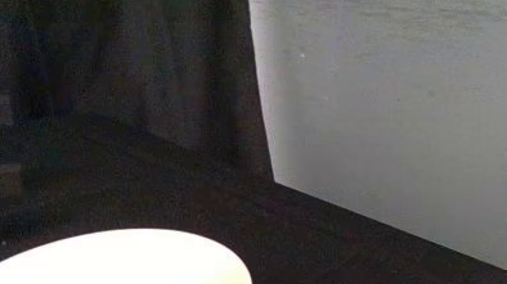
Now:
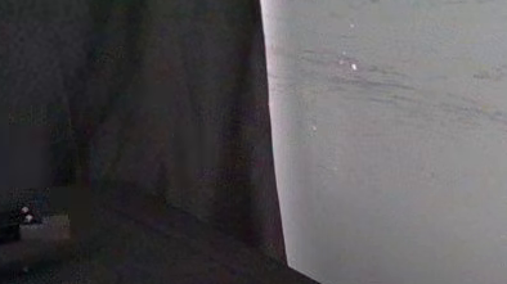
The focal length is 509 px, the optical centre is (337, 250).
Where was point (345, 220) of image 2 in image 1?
[338, 154]
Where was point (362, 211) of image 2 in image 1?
[356, 142]
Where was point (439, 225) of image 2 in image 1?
[439, 149]
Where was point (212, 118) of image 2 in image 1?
[192, 46]
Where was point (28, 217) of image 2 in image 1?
out of view
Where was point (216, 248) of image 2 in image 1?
[194, 167]
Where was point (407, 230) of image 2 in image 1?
[405, 159]
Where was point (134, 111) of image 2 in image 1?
[105, 37]
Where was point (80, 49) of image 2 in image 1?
out of view
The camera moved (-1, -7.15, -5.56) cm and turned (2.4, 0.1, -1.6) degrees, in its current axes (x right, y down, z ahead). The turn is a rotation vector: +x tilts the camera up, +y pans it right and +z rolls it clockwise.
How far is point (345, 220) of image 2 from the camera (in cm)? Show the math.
In image 1: (338, 154)
Lens distortion: small
Without the rotation = (338, 154) rotated by (-2.4, -0.1, 1.6) degrees = (339, 176)
Disparity in y = 176 - 220 = -44 px
Pixels from centre = 176 - 250 = -74 px
Depth = (focal length × move down - pixels from centre × move ahead) / disparity = (509 × (-7.15) - (-74) × (-5.56)) / (-44) = (-3639.35 - 411.44) / (-44) = -4050.79 / (-44) = 92.1 cm
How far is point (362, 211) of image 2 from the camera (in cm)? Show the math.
In image 1: (356, 142)
Lens distortion: small
Without the rotation = (356, 142) rotated by (-2.4, -0.1, 1.6) degrees = (358, 165)
Disparity in y = 165 - 211 = -46 px
Pixels from centre = 165 - 250 = -85 px
Depth = (focal length × move down - pixels from centre × move ahead) / disparity = (509 × (-7.15) - (-85) × (-5.56)) / (-46) = (-3639.35 - 472.6) / (-46) = -4111.95 / (-46) = 89.4 cm
